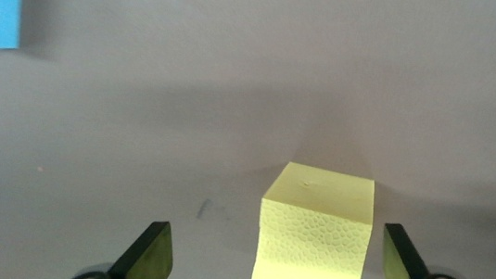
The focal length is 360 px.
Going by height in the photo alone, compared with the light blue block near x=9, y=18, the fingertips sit lower.
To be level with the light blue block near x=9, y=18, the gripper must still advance 12.0 cm.
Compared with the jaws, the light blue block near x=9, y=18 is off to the left.
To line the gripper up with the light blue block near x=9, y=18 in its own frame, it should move 21.2 cm to the left and 12.1 cm up.
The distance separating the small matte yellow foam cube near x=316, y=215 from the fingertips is 2.6 cm.
